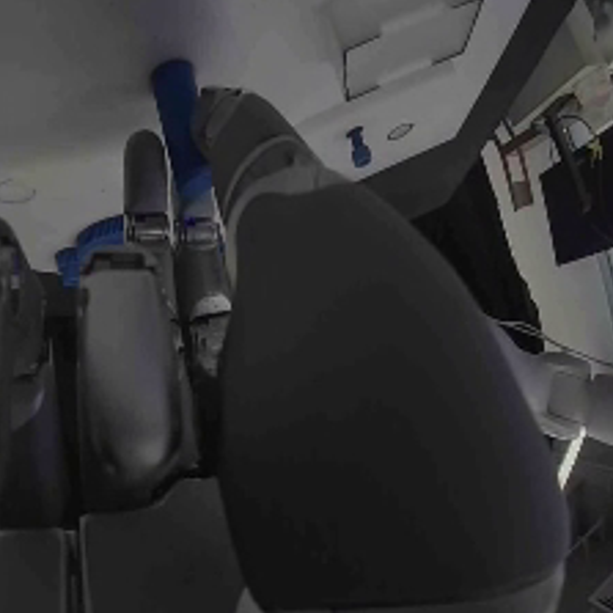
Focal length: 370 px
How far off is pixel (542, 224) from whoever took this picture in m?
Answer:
Estimated at 2.635 metres.
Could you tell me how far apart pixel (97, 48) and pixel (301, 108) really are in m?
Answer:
I get 0.125 metres.
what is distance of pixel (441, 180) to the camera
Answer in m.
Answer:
It's about 0.527 metres away.
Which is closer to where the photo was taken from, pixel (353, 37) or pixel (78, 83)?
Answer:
Pixel (78, 83).
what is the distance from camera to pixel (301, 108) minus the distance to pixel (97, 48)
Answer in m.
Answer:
Estimated 0.106 metres.
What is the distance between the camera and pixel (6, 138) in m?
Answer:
Roughly 0.101 metres from the viewpoint.
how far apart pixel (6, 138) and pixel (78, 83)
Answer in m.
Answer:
Just about 0.036 metres.
